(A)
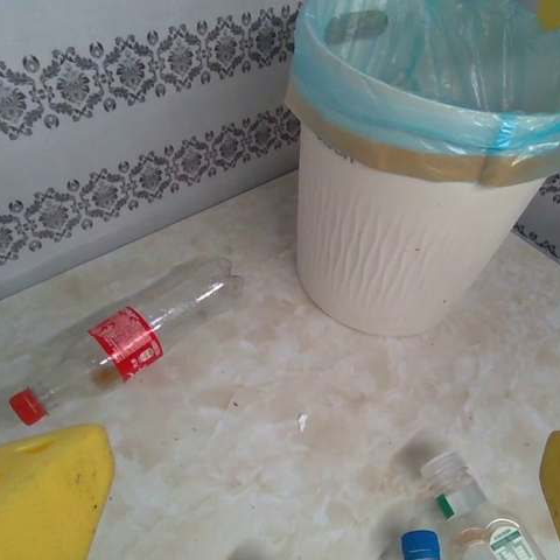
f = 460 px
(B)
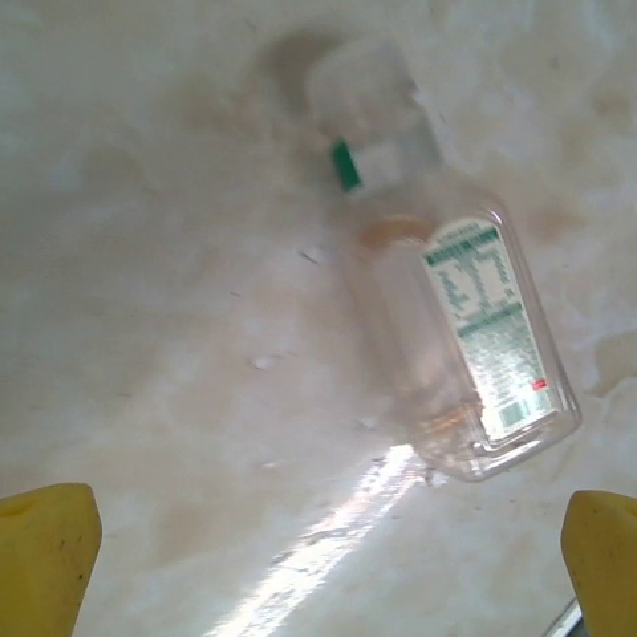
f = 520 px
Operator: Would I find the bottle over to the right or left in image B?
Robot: right
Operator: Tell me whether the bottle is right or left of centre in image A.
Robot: left
